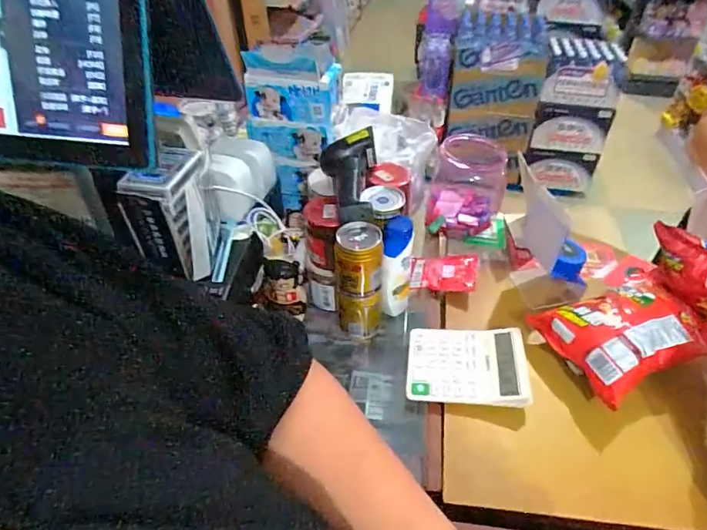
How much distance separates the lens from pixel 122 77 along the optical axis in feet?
1.427

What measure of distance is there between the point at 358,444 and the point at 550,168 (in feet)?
7.834

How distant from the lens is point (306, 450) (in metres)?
0.321

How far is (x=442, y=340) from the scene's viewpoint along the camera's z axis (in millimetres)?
649

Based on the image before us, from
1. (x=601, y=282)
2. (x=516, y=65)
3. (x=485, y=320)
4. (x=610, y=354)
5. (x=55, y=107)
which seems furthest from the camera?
(x=516, y=65)

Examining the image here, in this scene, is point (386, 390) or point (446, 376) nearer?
point (446, 376)

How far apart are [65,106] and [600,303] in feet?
2.159

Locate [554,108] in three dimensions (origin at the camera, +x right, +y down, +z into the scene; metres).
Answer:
(1.010, -0.784, 2.177)

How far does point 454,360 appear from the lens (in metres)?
0.622

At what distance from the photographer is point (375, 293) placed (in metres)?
0.621

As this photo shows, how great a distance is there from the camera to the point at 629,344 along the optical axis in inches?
21.75

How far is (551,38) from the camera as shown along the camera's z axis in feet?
7.167

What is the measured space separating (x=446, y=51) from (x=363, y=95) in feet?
4.456

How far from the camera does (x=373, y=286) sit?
0.614 m

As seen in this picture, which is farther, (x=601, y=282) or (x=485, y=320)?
(x=601, y=282)

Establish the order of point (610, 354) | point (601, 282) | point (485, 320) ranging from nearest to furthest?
point (610, 354) < point (485, 320) < point (601, 282)

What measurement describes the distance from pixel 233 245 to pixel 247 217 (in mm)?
51

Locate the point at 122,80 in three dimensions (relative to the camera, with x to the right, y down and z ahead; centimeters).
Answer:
(-20.9, -16.8, 43.5)

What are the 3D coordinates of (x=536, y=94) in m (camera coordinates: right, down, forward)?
(0.910, -0.847, 2.168)

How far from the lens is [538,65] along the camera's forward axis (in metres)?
2.272

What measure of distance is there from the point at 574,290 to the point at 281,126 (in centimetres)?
55.3

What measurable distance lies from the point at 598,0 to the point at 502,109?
723 millimetres

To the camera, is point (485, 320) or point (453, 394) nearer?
point (453, 394)
